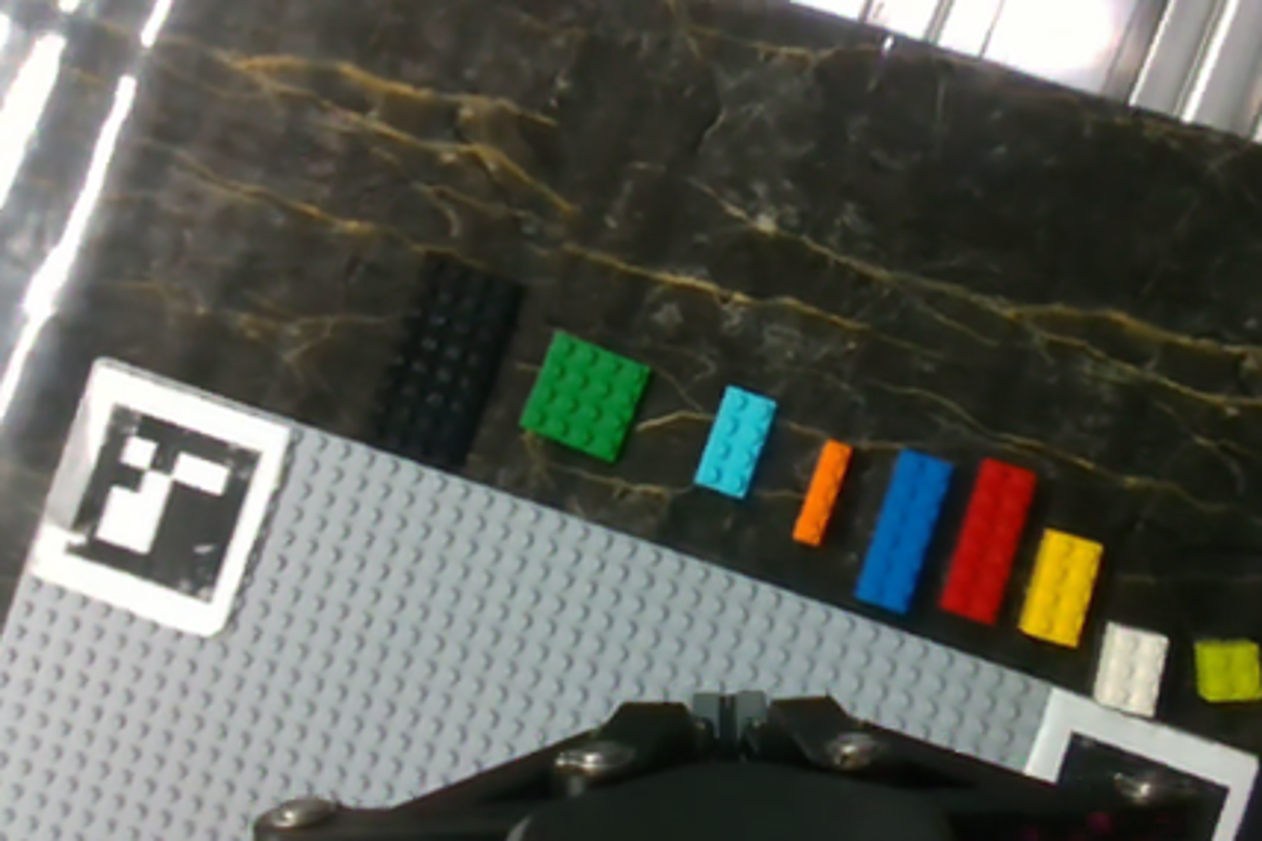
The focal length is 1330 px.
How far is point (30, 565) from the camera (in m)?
0.423
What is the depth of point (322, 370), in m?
0.423
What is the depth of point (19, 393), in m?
0.426
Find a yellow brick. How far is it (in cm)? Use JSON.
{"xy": [1068, 556], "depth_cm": 40.3}
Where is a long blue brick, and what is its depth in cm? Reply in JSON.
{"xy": [924, 476], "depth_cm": 40.6}
